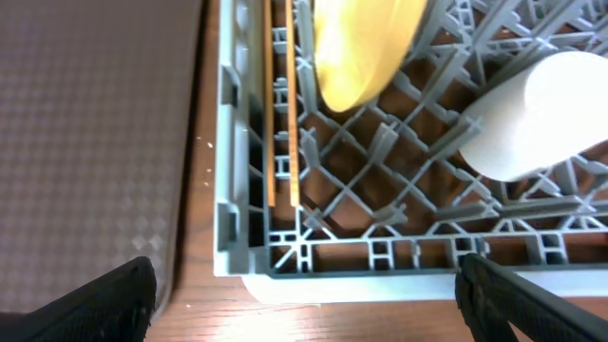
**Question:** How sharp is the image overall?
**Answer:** Slightly soft and blurry

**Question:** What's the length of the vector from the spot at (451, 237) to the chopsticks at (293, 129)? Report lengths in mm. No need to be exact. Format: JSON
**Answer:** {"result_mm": 164}

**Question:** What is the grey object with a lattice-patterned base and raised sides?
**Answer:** It is a plastic dish rack or draining basket.

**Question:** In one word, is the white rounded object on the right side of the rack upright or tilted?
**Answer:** Tilted

